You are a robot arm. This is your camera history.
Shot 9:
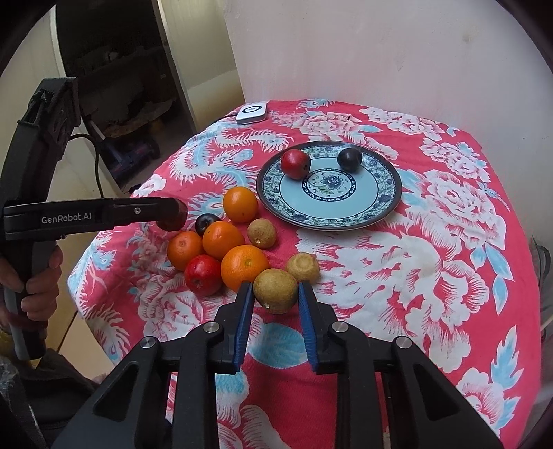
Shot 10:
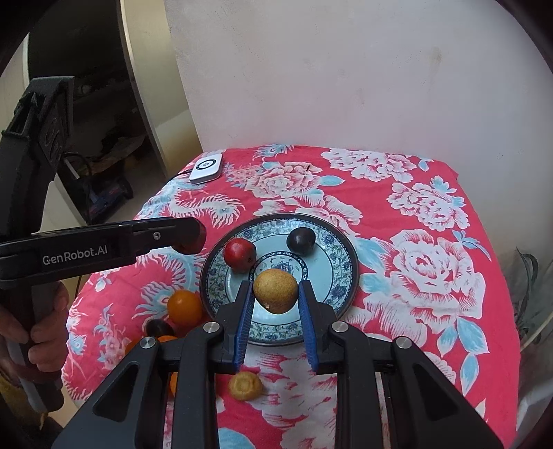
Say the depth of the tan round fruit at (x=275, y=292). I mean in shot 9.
11.4 centimeters.
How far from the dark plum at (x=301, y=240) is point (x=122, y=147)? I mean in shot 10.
307.5 centimeters.
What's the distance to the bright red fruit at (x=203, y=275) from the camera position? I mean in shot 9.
14.1 centimeters.
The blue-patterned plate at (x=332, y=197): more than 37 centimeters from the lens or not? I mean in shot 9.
No.
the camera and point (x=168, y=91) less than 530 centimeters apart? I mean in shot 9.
Yes.
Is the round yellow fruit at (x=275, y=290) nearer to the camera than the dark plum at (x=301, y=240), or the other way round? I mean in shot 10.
The round yellow fruit.
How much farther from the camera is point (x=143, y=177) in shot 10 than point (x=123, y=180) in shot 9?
39.7 centimeters.
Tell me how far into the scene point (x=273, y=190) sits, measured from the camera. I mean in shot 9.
21.4 centimeters.
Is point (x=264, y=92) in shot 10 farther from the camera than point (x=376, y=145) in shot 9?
Yes.
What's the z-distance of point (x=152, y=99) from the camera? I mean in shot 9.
236.9 centimeters.
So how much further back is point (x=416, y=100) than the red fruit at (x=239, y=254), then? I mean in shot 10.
7.2 centimeters.
